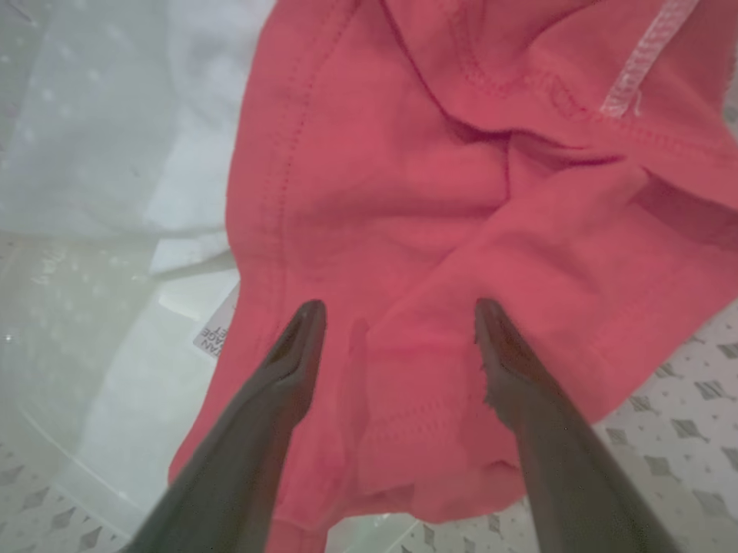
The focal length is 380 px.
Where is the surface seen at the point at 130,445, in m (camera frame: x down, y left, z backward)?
(0.073, 0.102, -0.172)

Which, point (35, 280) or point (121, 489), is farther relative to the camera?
point (121, 489)

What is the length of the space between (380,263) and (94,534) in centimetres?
16.8

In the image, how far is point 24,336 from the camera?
0.523 ft

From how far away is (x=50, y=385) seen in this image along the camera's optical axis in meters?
0.167

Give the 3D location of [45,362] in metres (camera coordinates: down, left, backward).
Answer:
(0.035, 0.132, -0.164)

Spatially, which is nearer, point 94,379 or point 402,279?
point 402,279

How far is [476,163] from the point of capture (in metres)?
0.116

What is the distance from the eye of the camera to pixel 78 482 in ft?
0.559

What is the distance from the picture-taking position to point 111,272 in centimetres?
15.9

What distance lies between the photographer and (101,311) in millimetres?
163

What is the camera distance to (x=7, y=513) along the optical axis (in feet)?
0.498

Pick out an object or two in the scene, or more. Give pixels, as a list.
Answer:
- pale cloth (114,138)
- red clothing (461,193)

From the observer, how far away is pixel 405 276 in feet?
0.409

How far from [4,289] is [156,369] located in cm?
6.0

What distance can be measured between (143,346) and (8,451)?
0.066 meters

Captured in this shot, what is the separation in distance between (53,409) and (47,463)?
23 mm
